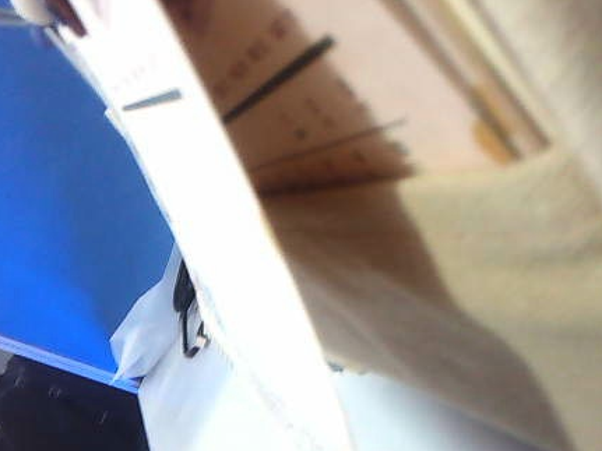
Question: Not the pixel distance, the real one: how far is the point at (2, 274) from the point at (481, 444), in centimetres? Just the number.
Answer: 50.6

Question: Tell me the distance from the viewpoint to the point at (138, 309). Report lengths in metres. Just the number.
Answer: 0.535

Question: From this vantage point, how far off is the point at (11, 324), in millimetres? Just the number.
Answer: 567

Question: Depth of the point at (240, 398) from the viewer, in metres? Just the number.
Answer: 0.335

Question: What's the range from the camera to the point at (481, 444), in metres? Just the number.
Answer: 0.157

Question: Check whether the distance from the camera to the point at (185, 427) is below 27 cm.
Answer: no

